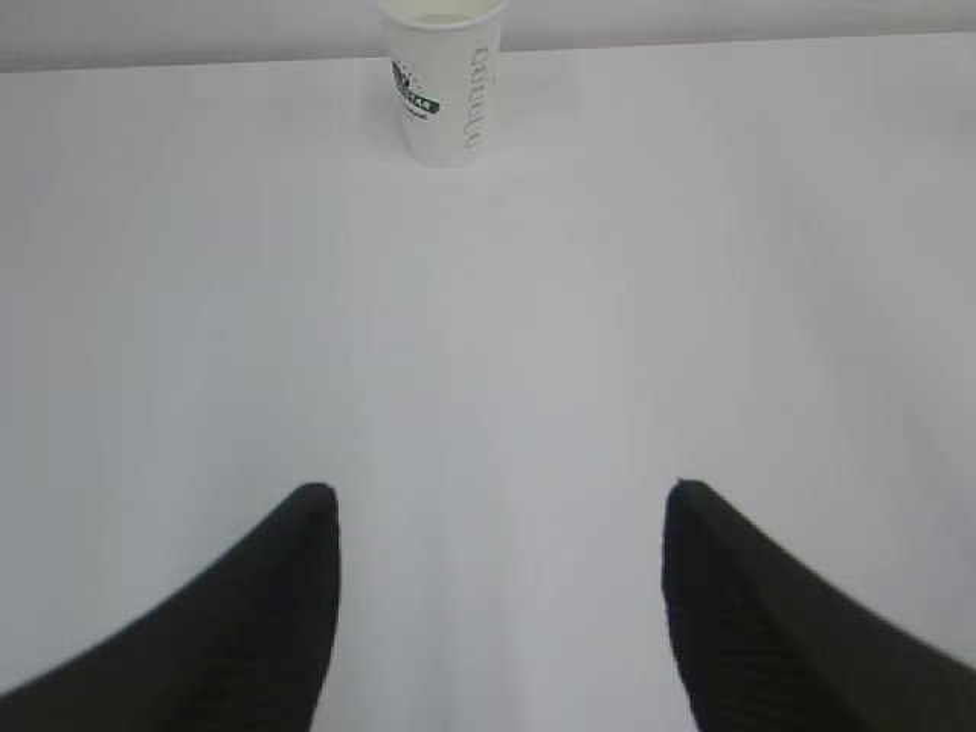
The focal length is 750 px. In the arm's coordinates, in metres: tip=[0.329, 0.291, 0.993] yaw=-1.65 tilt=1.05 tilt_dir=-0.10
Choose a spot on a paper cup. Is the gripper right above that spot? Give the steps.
Paper cup: pixel (444, 80)
Going straight down, the gripper lands: below the image
Offset right in the image ≈ -0.028 m
Offset up in the image ≈ 0.377 m
Image right, in the arm's axes = (cos(yaw), sin(yaw)) = (cos(-1.65), sin(-1.65)) = (-0.079, -0.997)
Image up, in the arm's axes = (-sin(yaw), cos(yaw)) = (0.997, -0.079)
Move = offset right · image right + offset up · image up = -0.028 · (-0.079, -0.997) + 0.377 · (0.997, -0.079) = (0.378, -0.002) m
Target = tip + move = (0.329, 0.291) + (0.378, -0.002) = (0.707, 0.289) m
Length of the move = √(0.378² + (-0.002)²) = 0.378 m
Lined up (within 0.02 m)? 0.378 ≥ 0.02, so no
